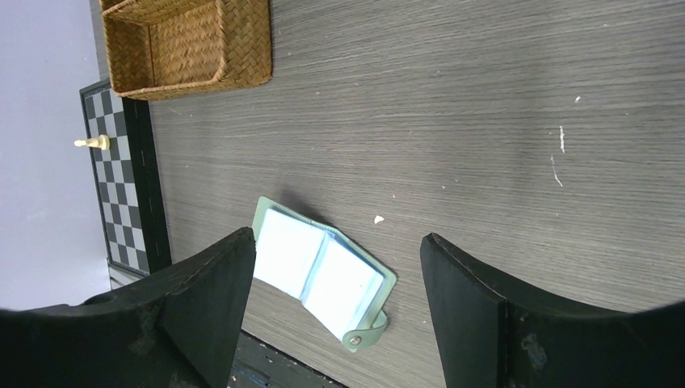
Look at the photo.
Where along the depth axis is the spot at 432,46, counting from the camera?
26 centimeters
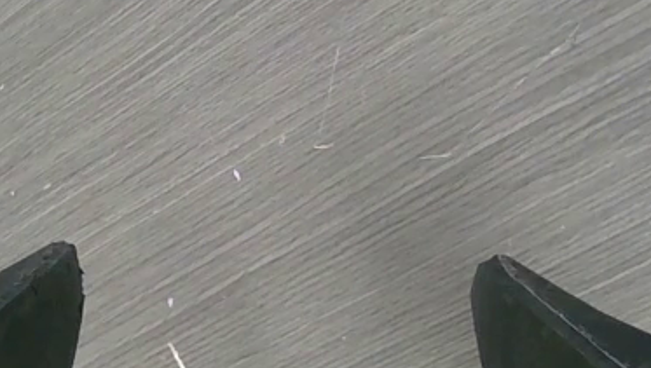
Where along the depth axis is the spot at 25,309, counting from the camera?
12 centimeters
